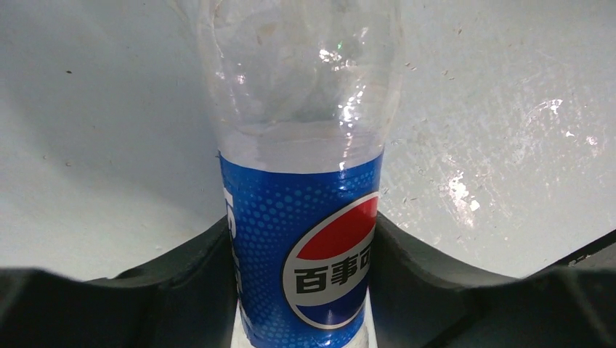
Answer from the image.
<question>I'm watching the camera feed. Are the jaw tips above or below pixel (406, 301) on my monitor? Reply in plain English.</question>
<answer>In the 2D image, the jaw tips are above pixel (406, 301).</answer>
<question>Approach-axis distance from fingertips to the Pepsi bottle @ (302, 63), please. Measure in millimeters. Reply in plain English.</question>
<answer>Along the tool axis, the Pepsi bottle @ (302, 63) sits beyond the tool tip by 21 mm.</answer>
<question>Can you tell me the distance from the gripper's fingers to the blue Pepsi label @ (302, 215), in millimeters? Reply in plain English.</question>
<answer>The blue Pepsi label @ (302, 215) is located 58 mm from the end effector's fingertips.</answer>
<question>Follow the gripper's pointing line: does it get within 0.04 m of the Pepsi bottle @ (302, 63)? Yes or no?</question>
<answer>No.</answer>
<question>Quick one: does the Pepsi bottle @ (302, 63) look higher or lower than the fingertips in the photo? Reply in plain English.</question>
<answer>The Pepsi bottle @ (302, 63) is higher in the photo.</answer>
